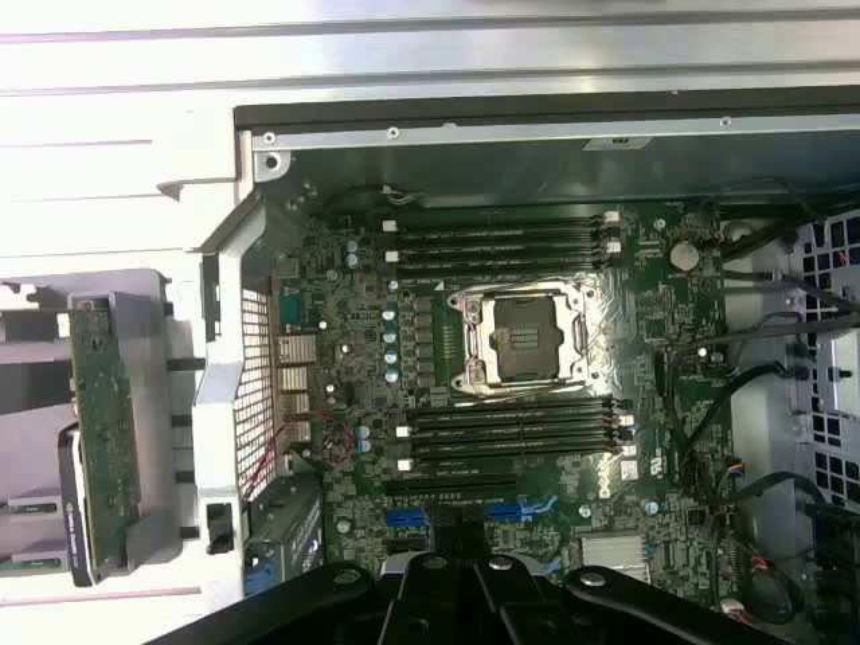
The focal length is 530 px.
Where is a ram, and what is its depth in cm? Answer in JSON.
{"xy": [101, 402], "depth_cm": 31.4}
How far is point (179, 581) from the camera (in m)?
0.372
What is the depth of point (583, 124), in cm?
21.6
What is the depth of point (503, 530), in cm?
36.1
